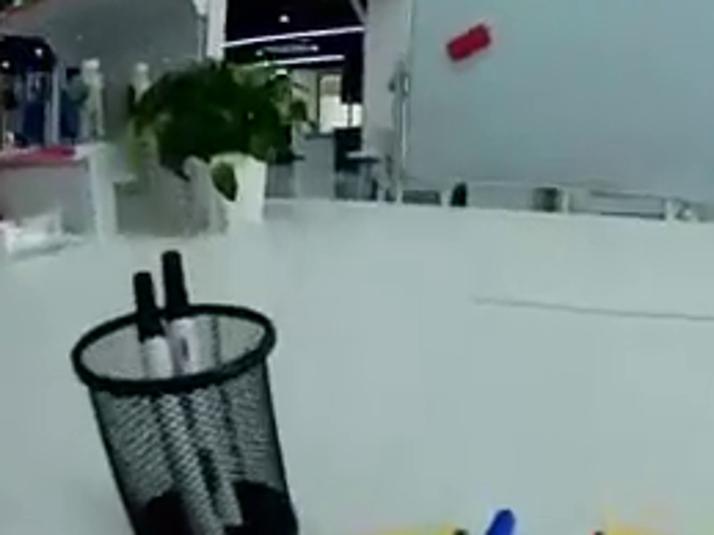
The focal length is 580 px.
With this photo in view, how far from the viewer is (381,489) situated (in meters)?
0.28

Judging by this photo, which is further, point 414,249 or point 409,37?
point 409,37

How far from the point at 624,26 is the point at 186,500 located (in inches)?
53.01

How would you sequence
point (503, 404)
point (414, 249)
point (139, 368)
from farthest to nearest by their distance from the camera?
point (414, 249), point (503, 404), point (139, 368)

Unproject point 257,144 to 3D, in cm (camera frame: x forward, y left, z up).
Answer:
(102.6, 18.6, 21.5)

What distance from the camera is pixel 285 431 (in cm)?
34.6

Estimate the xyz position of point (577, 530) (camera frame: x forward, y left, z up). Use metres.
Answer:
(0.230, -0.093, -0.121)

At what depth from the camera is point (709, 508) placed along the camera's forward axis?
8.81 inches

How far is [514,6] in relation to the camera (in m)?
1.28

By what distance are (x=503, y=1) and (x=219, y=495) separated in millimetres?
1371

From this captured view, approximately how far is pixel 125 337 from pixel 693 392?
34.7 centimetres

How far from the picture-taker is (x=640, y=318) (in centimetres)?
48.7

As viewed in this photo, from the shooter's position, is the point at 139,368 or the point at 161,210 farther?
the point at 161,210

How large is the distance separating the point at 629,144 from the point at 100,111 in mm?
1212

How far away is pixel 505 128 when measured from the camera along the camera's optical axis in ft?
4.49

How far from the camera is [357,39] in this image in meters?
5.52

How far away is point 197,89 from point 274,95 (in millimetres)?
149

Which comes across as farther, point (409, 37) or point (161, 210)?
point (409, 37)

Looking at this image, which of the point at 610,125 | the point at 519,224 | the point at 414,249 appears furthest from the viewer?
the point at 610,125

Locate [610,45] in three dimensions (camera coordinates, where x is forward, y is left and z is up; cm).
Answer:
(119.6, -56.9, 52.9)

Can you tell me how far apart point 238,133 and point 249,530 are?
2.800ft

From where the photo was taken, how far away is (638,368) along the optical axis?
1.280 ft

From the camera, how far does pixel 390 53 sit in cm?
525.7
